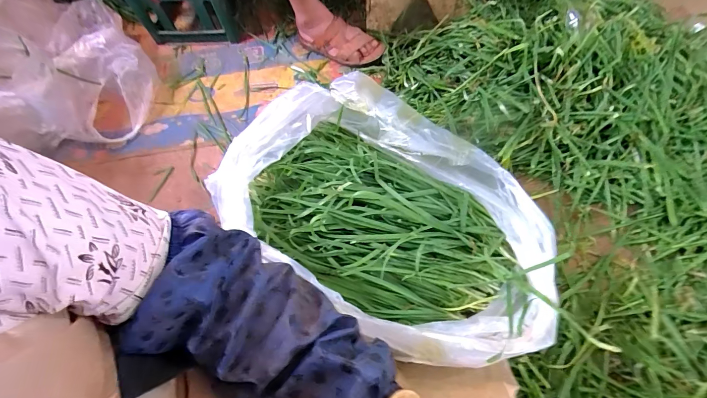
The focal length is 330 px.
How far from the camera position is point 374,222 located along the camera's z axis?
0.557 m

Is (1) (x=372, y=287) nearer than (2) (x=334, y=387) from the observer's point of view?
No

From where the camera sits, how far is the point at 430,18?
0.983 m

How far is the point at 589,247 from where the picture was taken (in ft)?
2.270

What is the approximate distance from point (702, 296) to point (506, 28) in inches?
25.66

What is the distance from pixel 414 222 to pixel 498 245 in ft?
0.538

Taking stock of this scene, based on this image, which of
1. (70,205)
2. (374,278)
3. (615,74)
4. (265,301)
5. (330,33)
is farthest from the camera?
(330,33)

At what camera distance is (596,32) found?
67.9 centimetres

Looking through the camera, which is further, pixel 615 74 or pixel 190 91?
pixel 190 91

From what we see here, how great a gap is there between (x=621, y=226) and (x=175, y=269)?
0.824m

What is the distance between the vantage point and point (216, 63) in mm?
974

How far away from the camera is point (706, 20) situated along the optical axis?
2.483ft

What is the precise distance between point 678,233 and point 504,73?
0.475m

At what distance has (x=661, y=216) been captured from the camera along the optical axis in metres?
0.677

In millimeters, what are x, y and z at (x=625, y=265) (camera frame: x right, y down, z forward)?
(551, 134, 668)

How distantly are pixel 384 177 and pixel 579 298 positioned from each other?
0.458 metres

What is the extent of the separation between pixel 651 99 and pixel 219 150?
0.990m

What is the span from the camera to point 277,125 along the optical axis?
577mm

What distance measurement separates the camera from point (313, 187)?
55.6cm

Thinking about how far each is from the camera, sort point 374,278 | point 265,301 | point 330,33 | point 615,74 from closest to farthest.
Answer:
1. point 265,301
2. point 374,278
3. point 615,74
4. point 330,33

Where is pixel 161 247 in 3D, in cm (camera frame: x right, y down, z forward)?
(-13.3, 3.4, 22.9)

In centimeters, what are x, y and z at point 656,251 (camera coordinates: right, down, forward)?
(61.1, 10.6, 66.5)

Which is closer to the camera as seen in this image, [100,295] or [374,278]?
[100,295]
